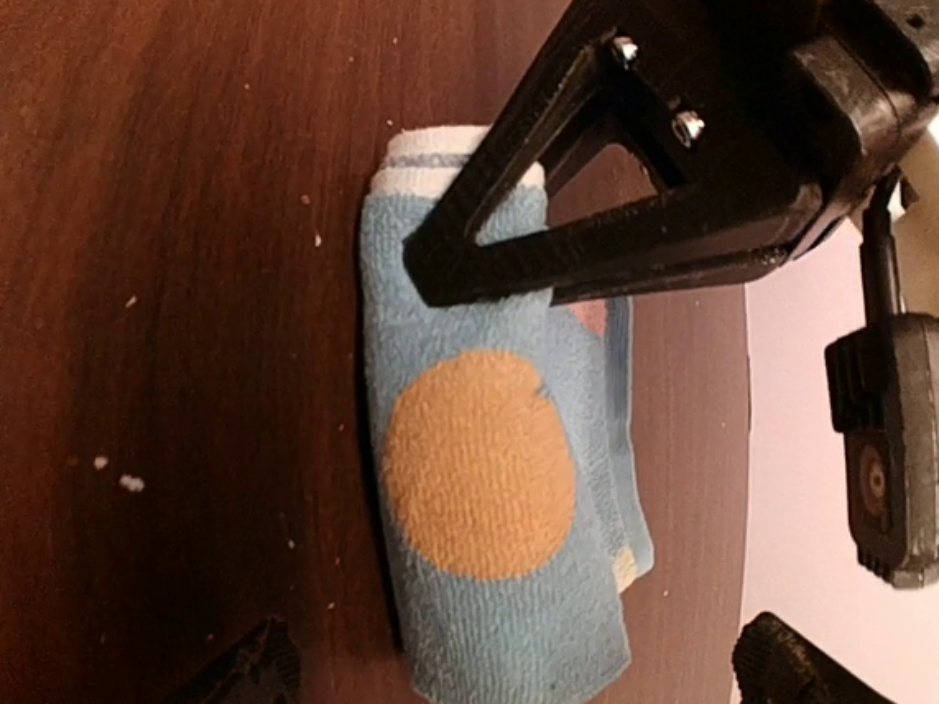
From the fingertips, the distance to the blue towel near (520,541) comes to 2.2 centimeters.
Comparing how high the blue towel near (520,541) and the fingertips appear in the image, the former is higher.
